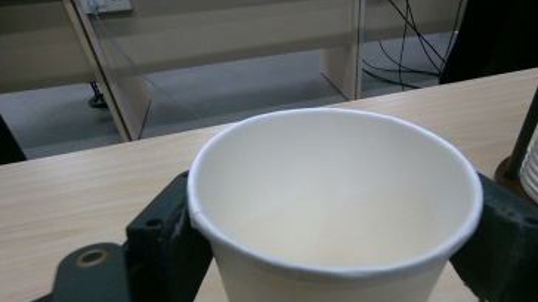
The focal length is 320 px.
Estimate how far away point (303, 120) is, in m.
0.097
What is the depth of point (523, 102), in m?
0.312
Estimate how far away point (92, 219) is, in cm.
20.7
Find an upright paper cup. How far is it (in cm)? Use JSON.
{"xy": [336, 228], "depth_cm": 11.0}
